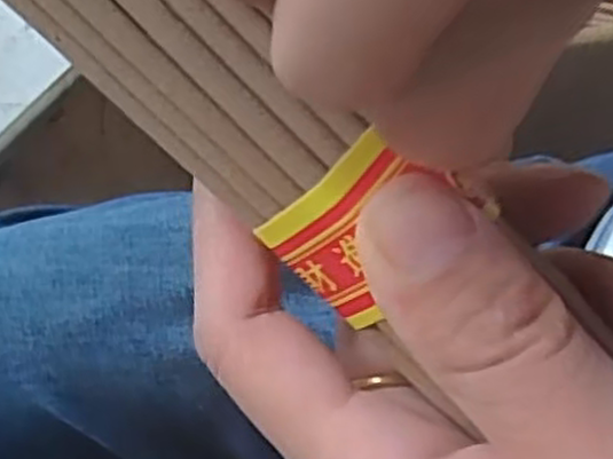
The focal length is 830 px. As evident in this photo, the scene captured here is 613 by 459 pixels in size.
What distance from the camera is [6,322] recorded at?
1.084 feet

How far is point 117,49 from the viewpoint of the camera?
12.8 cm

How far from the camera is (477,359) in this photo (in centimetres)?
12.4

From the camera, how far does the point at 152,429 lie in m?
0.34

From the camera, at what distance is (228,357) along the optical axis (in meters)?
0.14

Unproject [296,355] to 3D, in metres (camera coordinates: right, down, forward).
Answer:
(-0.003, 0.022, 0.143)

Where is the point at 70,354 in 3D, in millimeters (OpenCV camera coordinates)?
(-100, 52, 334)

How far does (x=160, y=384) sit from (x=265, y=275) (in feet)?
0.69

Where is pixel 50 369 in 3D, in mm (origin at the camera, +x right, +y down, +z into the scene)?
(-108, 58, 332)

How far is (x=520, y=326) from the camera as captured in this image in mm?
125

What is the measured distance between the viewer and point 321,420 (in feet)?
0.45

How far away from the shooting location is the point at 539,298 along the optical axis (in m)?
0.13

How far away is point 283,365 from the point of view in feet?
0.46
